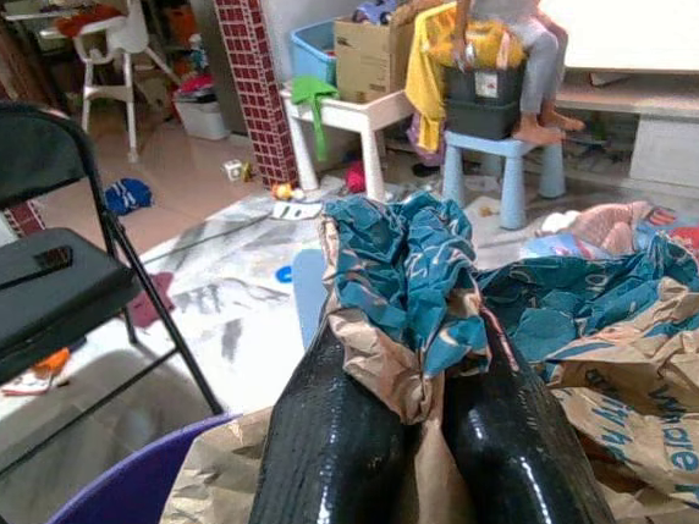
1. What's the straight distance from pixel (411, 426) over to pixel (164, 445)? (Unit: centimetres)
31.1 centimetres
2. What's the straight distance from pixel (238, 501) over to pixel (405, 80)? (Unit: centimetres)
165.1 centimetres
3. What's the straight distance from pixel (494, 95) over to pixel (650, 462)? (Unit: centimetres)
143.7 centimetres
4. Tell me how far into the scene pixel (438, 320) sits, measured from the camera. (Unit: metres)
0.066 metres.
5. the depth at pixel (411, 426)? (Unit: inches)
Roughly 2.4 inches.
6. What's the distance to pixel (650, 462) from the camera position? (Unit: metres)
Estimated at 0.077 metres.
